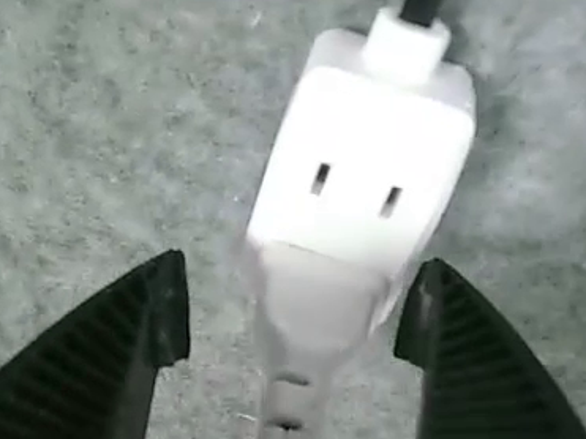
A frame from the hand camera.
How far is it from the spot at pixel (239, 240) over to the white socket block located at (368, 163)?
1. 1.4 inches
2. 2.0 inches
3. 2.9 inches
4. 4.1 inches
2. 2.0 inches
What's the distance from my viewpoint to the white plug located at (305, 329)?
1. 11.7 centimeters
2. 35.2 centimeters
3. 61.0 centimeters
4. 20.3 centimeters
1. 11.7 centimeters
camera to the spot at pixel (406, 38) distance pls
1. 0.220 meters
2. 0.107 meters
2. 0.107 meters
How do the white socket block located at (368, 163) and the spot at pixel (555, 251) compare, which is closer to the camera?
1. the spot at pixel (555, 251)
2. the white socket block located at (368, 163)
2. the white socket block located at (368, 163)
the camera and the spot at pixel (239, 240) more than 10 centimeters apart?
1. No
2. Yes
2. Yes
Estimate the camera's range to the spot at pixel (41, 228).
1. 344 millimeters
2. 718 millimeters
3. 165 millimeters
3. 165 millimeters
